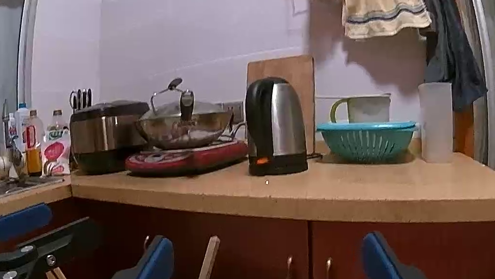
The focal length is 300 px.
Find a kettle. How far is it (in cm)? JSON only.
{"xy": [273, 110], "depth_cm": 67.0}
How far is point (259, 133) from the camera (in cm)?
68.0
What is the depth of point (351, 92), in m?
0.984
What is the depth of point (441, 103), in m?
0.674
